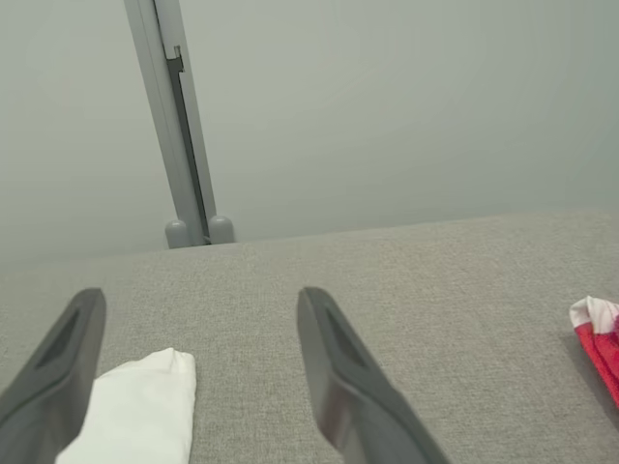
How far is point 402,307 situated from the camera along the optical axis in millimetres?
354

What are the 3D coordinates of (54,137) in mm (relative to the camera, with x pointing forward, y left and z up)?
(682, 393, 151)

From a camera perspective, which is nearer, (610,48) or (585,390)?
(585,390)

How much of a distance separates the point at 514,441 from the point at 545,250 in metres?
0.20

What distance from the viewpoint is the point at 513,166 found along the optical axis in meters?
0.77

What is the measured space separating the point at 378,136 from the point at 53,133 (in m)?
0.49

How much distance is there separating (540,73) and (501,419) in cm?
56.5

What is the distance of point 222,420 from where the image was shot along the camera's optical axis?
263 mm

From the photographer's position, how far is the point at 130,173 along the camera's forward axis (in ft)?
2.38

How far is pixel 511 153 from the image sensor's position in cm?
76.2

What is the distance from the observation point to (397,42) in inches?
26.46

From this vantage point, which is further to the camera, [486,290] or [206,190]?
[206,190]

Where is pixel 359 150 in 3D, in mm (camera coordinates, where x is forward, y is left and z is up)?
(740, -67, 119)

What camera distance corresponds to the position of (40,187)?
0.71 m

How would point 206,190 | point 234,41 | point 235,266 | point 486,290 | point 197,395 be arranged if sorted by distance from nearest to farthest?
point 197,395
point 486,290
point 235,266
point 234,41
point 206,190

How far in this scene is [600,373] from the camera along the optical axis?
28.6 centimetres

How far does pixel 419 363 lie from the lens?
0.30 m

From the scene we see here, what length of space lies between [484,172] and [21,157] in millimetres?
708

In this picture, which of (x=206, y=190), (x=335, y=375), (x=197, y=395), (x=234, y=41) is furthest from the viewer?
(x=206, y=190)

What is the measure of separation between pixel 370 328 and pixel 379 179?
1.503 feet

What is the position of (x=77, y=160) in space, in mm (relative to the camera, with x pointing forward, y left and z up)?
(703, 365, 116)

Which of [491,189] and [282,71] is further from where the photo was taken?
[491,189]

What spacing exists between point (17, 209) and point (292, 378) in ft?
2.18
